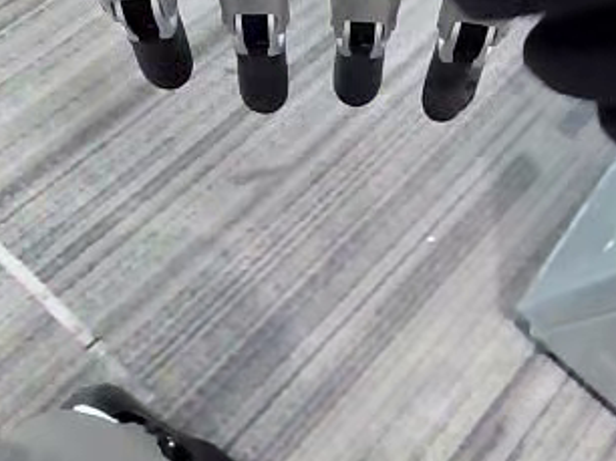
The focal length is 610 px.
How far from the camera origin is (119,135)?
55.0cm

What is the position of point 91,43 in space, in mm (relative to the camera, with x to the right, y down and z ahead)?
(-191, -168, 571)

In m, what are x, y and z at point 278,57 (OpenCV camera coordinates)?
(-0.008, -0.050, 0.177)

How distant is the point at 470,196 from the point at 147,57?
45.8 centimetres

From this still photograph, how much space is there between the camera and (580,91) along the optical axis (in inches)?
3.01

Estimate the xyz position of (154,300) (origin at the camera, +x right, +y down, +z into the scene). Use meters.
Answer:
(-0.122, 0.056, 0.515)

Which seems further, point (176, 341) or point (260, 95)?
point (176, 341)

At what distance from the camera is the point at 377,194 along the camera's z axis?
56.3 centimetres

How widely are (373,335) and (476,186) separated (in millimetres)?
179

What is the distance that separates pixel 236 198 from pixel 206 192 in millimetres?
26

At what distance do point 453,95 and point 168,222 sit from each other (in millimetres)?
430

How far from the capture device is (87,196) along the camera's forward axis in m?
0.53

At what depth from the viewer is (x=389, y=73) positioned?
602 mm

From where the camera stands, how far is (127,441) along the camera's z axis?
0.29m

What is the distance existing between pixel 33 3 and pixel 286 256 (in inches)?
12.68

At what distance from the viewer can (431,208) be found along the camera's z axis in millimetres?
565

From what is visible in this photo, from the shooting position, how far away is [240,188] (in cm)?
54.9

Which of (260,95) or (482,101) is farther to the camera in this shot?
(482,101)

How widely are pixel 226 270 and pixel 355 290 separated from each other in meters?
0.11

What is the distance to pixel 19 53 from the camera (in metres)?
0.56

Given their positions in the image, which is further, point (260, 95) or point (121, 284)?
point (121, 284)
